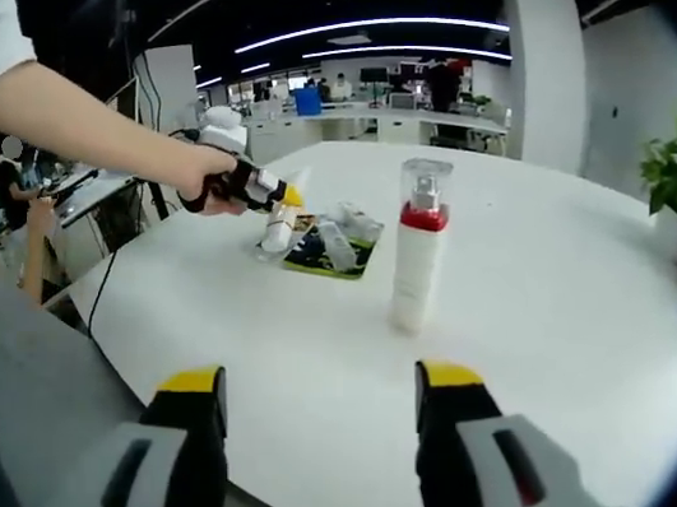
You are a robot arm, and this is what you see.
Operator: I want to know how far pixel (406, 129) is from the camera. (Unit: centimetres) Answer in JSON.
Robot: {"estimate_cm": 212.3}
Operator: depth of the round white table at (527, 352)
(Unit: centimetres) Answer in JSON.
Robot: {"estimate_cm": 21.6}
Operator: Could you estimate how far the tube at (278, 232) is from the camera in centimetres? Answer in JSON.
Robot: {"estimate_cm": 38.1}
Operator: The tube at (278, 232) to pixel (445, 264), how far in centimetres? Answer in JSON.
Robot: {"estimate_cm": 24.3}
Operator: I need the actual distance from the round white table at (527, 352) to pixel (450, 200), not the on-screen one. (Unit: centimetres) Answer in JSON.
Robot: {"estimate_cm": 38.8}
